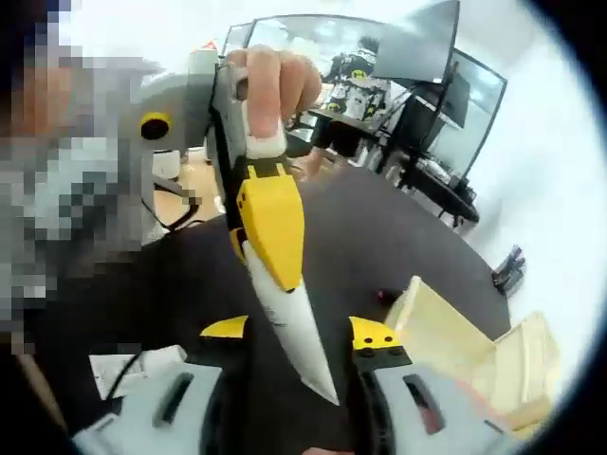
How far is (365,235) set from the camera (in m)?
0.346

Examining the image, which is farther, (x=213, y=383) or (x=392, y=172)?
(x=392, y=172)

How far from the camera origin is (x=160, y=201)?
3.980ft

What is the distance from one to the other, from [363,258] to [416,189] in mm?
1060

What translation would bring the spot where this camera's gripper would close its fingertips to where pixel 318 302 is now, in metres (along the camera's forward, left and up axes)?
(0.092, -0.008, -0.032)

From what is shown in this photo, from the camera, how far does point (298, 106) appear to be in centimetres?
11.4

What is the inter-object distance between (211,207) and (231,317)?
1.304m

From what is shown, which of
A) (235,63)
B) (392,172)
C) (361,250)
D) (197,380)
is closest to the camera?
(197,380)

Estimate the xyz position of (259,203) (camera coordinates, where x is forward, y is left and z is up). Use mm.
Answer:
(83, 17, 10)

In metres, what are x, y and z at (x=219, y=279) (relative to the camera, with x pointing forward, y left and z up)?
(0.204, 0.090, -0.057)

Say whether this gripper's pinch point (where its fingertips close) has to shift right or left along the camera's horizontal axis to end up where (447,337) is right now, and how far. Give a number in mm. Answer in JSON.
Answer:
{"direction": "right", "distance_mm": 187}

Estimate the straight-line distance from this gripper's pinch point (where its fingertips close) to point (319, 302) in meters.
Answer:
0.098

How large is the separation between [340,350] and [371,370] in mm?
139

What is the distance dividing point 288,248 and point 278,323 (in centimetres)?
4.2

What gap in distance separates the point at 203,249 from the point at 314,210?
7.96 inches

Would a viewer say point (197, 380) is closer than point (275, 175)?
Yes

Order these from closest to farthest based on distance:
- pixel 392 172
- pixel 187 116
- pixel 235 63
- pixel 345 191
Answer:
pixel 235 63 → pixel 187 116 → pixel 345 191 → pixel 392 172

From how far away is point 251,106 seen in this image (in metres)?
0.077

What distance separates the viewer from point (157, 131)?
10.0 centimetres

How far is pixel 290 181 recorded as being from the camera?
93 millimetres

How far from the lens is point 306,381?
9.6 centimetres

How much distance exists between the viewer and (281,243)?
88 millimetres

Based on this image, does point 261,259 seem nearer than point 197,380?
No

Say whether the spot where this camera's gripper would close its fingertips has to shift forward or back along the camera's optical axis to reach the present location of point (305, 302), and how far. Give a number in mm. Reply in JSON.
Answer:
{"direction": "back", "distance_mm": 28}

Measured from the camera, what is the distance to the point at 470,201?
966 millimetres

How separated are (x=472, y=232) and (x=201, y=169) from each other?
86.56 inches

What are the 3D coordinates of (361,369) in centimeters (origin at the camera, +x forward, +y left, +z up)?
(6.5, -2.5, -5.8)
